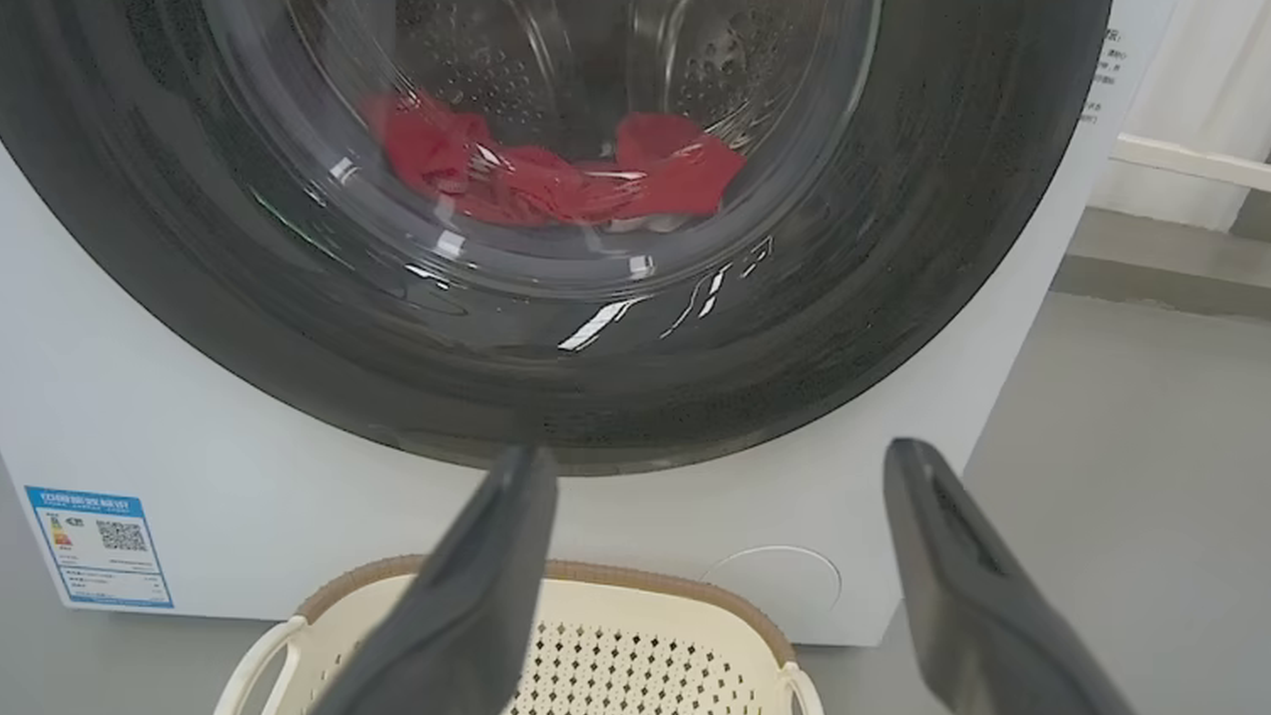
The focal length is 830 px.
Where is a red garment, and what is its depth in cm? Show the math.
Pixel: (511, 186)
Opposite edges: (385, 154), (729, 181)
Size in the image = √((729 − 385)² + (181 − 154)²) = 345 px
Actual size ≈ 20.8 cm
Distance = focal length × actual size / size in the image = 830 × 20.8 / 345 = 50.0 cm
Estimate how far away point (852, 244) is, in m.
0.439
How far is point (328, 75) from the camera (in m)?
0.467
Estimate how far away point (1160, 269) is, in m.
1.447
